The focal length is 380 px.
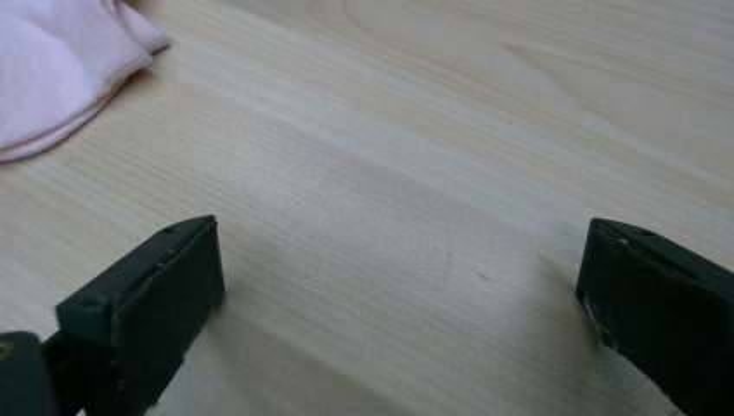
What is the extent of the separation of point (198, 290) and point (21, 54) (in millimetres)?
123

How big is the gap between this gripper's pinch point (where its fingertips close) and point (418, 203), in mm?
10

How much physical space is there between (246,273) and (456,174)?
0.068m

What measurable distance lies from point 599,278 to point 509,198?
38 mm

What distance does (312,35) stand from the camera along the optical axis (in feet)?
0.471

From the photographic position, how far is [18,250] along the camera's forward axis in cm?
10.4

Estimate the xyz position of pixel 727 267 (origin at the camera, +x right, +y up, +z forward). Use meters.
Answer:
(0.098, -0.016, 0.102)

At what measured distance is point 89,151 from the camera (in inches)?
4.70

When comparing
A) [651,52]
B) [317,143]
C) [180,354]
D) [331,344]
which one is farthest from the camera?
[651,52]

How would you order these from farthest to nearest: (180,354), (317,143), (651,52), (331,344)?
(651,52), (317,143), (331,344), (180,354)

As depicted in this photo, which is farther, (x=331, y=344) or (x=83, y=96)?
(x=83, y=96)

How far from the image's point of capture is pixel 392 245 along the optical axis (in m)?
0.105

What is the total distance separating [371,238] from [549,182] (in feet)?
0.189

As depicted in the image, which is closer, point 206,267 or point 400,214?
point 206,267

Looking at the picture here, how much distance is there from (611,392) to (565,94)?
9.4cm

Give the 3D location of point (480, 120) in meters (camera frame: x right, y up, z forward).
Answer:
(0.038, 0.029, 0.126)

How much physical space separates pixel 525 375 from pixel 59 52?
17.6 centimetres

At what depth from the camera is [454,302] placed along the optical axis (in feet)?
0.321

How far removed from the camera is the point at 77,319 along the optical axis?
0.051 m

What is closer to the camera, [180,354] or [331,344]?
[180,354]

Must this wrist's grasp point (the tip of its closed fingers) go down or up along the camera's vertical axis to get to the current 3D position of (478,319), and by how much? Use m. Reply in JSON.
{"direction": "down", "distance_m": 0.022}

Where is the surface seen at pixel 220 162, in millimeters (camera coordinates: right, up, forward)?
(-45, 14, 117)

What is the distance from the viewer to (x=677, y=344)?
0.062 meters

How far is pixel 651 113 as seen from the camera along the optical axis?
0.127 m

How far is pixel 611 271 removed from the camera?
0.076 meters

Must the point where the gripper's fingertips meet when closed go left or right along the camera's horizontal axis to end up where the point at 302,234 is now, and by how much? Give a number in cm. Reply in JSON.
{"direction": "left", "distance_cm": 2.7}

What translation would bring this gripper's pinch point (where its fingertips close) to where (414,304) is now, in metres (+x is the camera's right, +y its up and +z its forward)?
(0.004, -0.018, -0.015)
